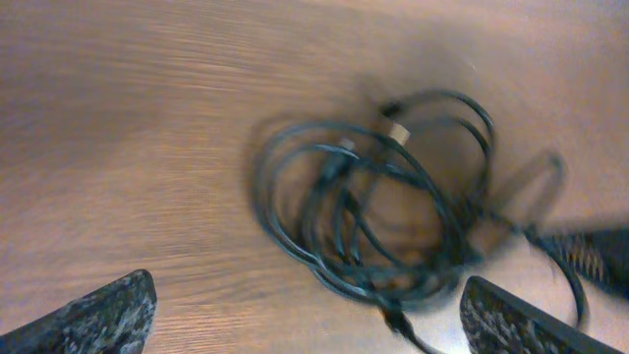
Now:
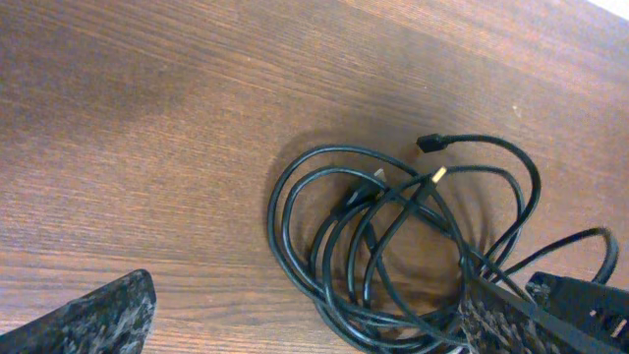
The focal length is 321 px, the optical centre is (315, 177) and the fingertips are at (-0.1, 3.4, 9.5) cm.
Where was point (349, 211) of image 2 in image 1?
[328, 184]
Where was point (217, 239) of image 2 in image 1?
[214, 229]
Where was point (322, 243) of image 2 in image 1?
[308, 216]
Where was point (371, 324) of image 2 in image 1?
[365, 279]
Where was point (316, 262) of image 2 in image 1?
[306, 233]
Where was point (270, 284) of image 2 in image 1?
[269, 261]
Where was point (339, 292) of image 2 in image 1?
[330, 256]
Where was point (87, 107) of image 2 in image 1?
[78, 137]
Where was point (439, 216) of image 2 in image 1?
[412, 172]
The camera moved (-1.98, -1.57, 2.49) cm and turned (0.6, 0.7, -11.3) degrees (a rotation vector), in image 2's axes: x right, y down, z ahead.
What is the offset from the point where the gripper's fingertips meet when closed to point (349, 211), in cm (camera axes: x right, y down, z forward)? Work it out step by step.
Same point in image 1: (328, 184)
Lens distortion: small
Corrected for the turn = (328, 184) rotated by (-0.6, -0.7, 11.3) degrees = (322, 189)
Parallax in x = 322 - 349 = -27 px
Pixels from centre = 322 - 315 = 7 px
Depth = (focal length × move right - pixels from centre × move ahead) / parallax = (321 × (-1.98) - 7 × 2.49) / (-27) = (-635.58 - 17.43) / (-27) = -653.01 / (-27) = 24.2 cm
Right of the camera = (x - centre x) × depth / focal length = (349 - 315) × 24.2 / 321 = 2.6 cm
Down from the camera = (y - centre y) × depth / focal length = (211 - 177) × 24.2 / 321 = 2.6 cm
Offset = (right, down, depth) - fingertips = (2.6, 2.6, 24.2) - (-0.1, 3.4, 9.5) = (2.7, -0.8, 14.7) cm
Is that point where the fingertips would close? no
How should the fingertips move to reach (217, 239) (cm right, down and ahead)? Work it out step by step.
Same point in image 1: (214, 229)
Lens distortion: small
Corrected for the turn = (214, 229) rotated by (-0.6, -0.7, 11.3) degrees = (201, 211)
Parallax in y = 211 - 239 = -28 px
Pixels from centre = 211 - 177 = 34 px
Depth = (focal length × move down - pixels from centre × move ahead) / parallax = (321 × (-1.57) - 34 × 2.49) / (-28) = (-503.97 - 84.66) / (-28) = -588.63 / (-28) = 21.0 cm
Right of the camera = (x - centre x) × depth / focal length = (217 - 315) × 21.0 / 321 = -6.4 cm
Down from the camera = (y - centre y) × depth / focal length = (239 - 177) × 21.0 / 321 = 4.1 cm
Offset = (right, down, depth) - fingertips = (-6.4, 4.1, 21.0) - (-0.1, 3.4, 9.5) = (-6.3, 0.7, 11.5) cm
Is that point where the fingertips would close? no
